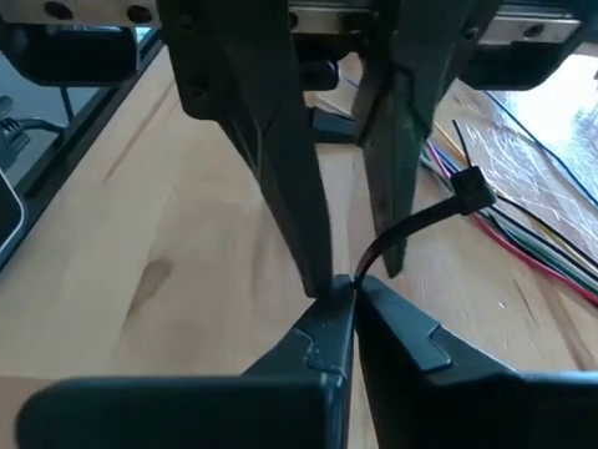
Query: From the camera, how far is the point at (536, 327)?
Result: around 167 mm
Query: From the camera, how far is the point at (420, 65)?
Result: around 100 mm
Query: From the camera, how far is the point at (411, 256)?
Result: around 190 mm
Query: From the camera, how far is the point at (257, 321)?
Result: around 157 mm
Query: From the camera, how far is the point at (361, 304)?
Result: around 86 mm
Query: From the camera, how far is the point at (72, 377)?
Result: around 139 mm
